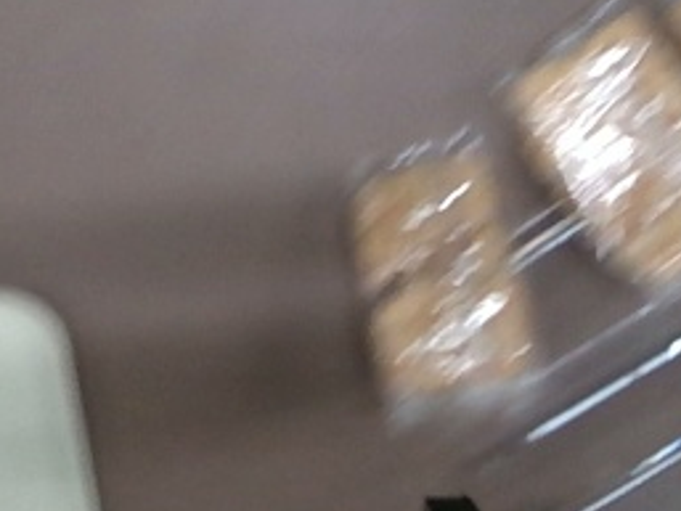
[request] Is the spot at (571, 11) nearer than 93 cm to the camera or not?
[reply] yes
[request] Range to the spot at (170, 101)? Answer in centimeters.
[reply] 47.4 cm
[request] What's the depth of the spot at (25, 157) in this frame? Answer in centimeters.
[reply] 47.4 cm
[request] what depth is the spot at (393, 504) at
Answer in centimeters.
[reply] 51.8 cm
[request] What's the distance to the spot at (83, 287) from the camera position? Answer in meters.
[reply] 0.488 m
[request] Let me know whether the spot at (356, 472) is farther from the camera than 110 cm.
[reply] no
